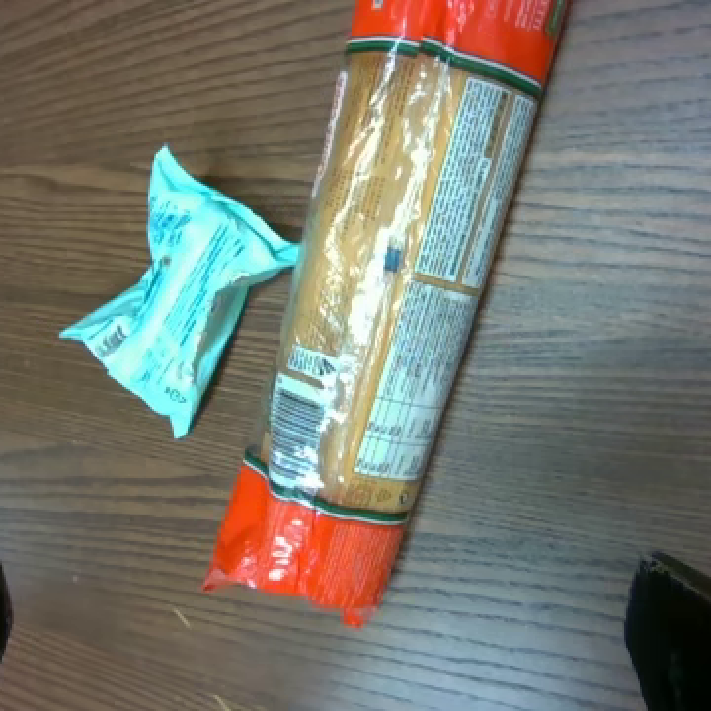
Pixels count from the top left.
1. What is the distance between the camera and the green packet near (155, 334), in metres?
0.311 m
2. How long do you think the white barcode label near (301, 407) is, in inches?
1.7 in
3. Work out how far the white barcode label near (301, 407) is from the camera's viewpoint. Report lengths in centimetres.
26.2 cm
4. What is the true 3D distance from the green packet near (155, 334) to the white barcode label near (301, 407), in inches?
3.6 in
